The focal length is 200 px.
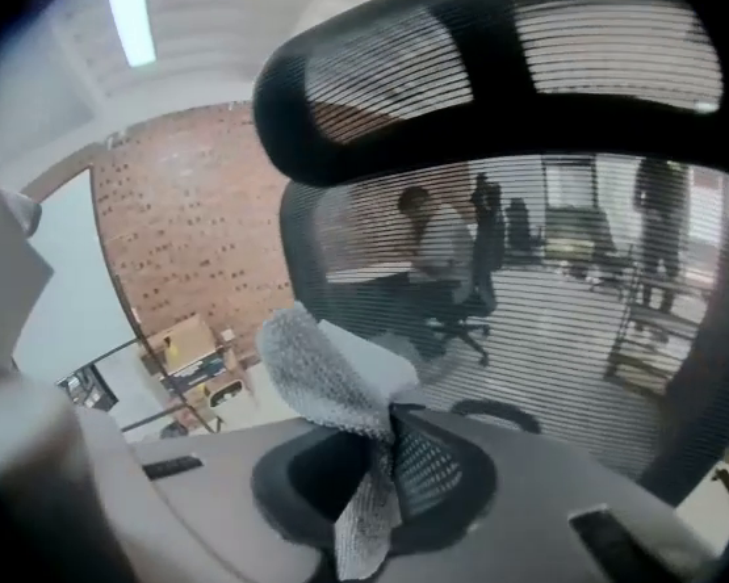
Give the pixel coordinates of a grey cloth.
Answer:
[331, 365]

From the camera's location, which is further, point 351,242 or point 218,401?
point 218,401

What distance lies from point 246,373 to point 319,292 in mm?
1884

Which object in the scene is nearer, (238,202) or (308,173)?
(308,173)

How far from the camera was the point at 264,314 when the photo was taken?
173.9 cm

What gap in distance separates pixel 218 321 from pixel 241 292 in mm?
325

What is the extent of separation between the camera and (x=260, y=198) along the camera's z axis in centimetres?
155.7

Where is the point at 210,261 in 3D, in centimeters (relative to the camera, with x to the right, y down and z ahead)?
(-127.2, -25.8, 142.1)

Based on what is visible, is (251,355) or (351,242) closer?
(351,242)

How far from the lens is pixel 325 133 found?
0.429 ft

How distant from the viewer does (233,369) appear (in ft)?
4.046

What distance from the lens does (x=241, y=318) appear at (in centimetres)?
162.1

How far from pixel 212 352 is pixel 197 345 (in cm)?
11.1

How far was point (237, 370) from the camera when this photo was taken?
125.6cm

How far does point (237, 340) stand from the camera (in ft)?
5.327

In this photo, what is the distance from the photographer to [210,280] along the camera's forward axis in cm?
144.0

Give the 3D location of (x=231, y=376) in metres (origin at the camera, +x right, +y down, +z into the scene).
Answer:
(-0.973, 0.597, 1.220)

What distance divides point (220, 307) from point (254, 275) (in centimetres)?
41.3
